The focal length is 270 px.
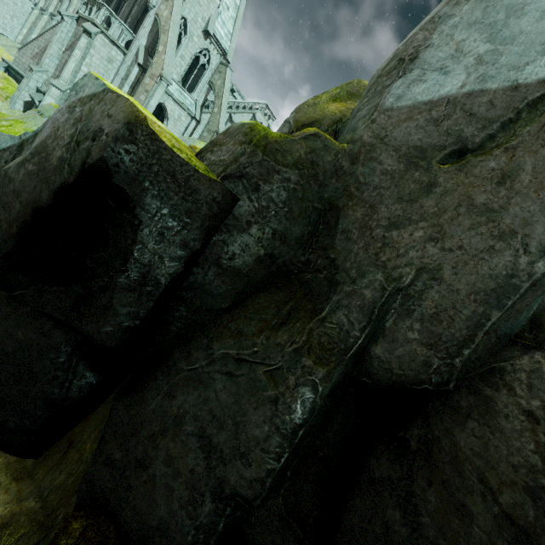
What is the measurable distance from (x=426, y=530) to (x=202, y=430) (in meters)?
2.01

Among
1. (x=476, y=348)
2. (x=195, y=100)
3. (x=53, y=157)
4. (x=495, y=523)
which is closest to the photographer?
(x=495, y=523)

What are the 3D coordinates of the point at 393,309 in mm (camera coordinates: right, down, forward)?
(1105, 337, 2480)

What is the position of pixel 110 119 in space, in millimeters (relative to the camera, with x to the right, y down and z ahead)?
(-1370, -1291, 2301)

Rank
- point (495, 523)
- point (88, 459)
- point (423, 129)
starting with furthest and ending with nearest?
point (88, 459) > point (423, 129) > point (495, 523)

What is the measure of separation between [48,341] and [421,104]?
186 inches

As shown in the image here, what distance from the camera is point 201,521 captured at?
2744mm

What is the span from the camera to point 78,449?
3.56 m

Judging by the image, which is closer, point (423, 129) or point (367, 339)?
point (367, 339)

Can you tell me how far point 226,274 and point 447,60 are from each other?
314 cm

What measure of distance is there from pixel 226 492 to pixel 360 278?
2.44 metres

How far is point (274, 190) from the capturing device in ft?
9.29

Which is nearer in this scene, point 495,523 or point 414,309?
point 495,523

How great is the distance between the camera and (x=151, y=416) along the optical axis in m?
3.05

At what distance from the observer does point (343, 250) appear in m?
2.72

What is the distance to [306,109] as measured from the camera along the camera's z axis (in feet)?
12.9

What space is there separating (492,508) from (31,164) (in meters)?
4.61

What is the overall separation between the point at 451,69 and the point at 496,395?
3011 mm

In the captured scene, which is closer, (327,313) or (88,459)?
(327,313)

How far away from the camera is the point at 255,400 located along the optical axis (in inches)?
101

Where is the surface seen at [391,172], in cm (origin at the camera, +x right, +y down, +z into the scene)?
(117, -98, 268)

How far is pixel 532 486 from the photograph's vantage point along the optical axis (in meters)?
1.59

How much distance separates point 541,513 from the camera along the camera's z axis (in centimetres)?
151
